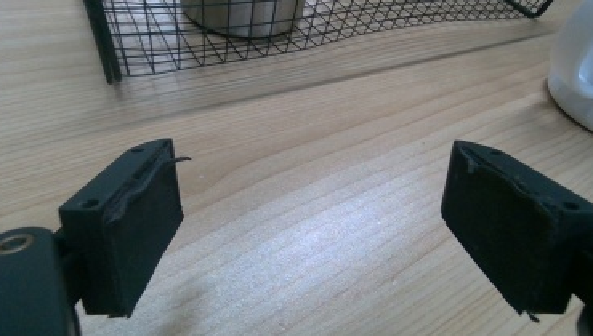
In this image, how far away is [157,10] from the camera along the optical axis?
226 mm

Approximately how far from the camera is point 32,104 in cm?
16.3

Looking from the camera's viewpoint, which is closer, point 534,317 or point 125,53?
point 534,317

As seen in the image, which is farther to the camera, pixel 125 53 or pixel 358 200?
pixel 125 53

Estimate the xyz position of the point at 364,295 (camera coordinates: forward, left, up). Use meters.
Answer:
(0.136, -0.026, -0.050)

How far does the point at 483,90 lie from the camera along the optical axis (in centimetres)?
23.6

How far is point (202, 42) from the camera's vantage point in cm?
21.4

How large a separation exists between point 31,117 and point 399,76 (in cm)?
20.9

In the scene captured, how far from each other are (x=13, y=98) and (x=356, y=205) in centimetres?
17.3

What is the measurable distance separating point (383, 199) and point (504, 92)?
14.3 cm

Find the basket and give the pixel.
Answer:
[112,39]

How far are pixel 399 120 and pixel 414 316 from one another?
10.9 centimetres

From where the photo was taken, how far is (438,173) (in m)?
0.18

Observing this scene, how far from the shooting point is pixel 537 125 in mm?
223

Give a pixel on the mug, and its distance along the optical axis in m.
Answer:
(592, 69), 0.196 m

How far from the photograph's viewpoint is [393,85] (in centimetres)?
22.2

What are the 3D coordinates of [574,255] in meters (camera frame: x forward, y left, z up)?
(0.071, -0.056, -0.018)

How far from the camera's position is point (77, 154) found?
15.1 centimetres

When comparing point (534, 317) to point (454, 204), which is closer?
point (454, 204)
